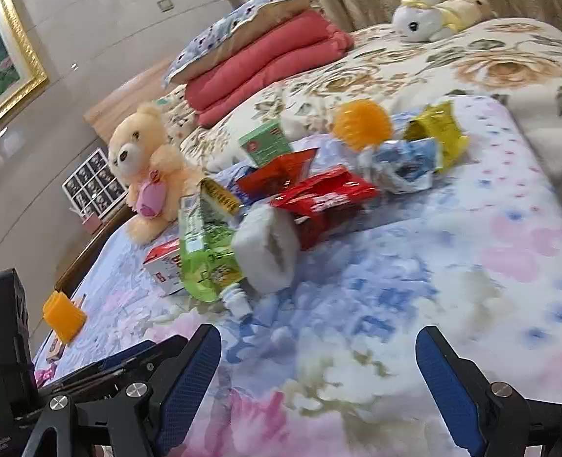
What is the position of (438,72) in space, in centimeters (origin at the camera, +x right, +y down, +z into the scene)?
(24.8, -26.2, 39.6)

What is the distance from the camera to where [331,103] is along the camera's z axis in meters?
0.542

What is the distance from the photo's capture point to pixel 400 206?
0.775 ft

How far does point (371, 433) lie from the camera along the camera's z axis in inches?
4.59

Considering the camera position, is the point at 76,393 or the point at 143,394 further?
the point at 76,393

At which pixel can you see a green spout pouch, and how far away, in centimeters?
(206, 250), 24.4 centimeters

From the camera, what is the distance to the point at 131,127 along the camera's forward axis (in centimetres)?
43.5

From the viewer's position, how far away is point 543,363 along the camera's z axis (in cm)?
9.0

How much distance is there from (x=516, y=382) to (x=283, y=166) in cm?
23.3

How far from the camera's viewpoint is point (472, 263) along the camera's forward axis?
159 millimetres

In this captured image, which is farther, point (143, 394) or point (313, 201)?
point (313, 201)

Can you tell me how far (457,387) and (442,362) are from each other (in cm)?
1.3

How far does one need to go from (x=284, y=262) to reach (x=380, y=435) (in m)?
0.133

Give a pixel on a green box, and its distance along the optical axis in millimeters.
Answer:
[266,141], 321 millimeters

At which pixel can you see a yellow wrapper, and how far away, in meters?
[436,133], 0.233 meters

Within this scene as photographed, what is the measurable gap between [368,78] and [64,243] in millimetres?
1350

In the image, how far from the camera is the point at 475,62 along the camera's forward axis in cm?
34.8

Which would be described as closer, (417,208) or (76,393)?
(76,393)

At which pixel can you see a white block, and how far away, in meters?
(266,250), 0.202 meters

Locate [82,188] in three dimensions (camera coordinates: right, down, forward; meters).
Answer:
(-0.840, -0.179, 1.062)

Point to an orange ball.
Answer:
[362,122]

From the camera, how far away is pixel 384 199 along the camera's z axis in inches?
9.98

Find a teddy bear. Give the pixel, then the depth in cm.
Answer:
[148, 166], 44.9 cm
